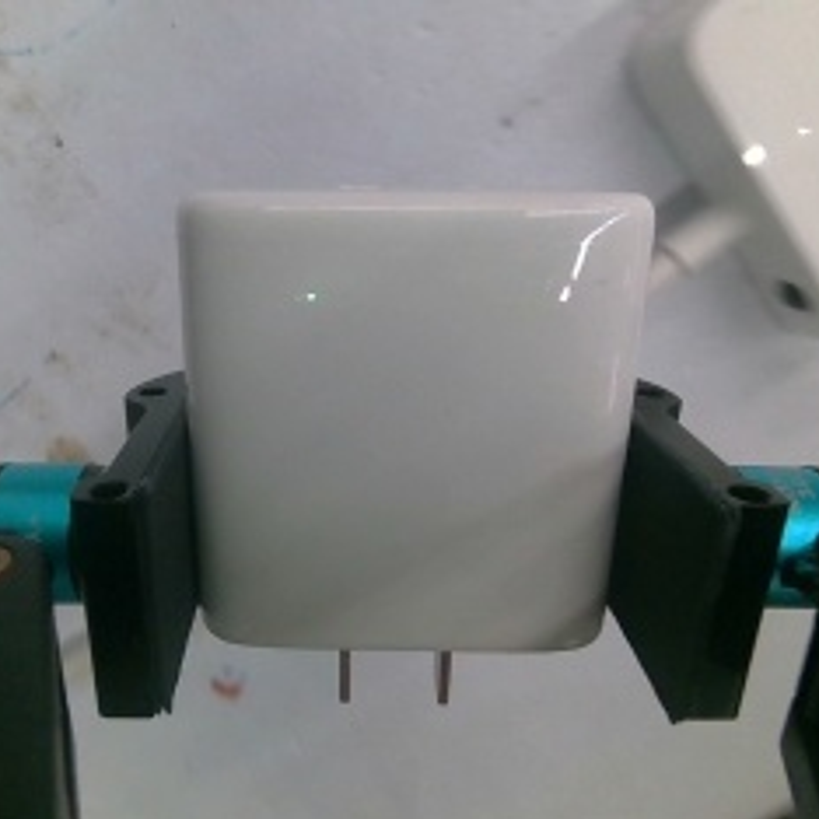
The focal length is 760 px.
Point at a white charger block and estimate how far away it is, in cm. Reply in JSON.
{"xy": [414, 323], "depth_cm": 8.0}
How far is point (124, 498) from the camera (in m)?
0.074
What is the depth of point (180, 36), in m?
0.178
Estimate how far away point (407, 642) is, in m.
0.091
